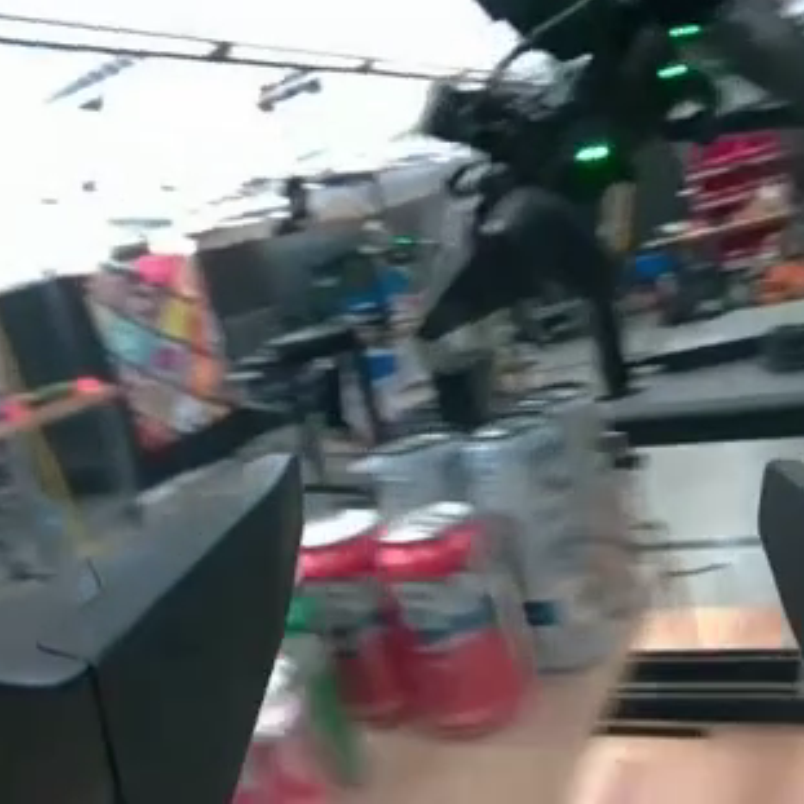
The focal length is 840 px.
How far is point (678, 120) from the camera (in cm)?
44.3
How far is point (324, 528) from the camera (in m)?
0.526
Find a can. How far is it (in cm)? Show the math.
Pixel: (337, 536)
Edges: (333, 514), (366, 718)
Size in the image = √((366 − 333)² + (718 − 514)²) = 207 px
True size ≈ 12.4 cm
Distance from the camera = focal length × true size ÷ size in the image = 840 × 12.4 ÷ 207 = 50.3 cm
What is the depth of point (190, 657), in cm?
7.1
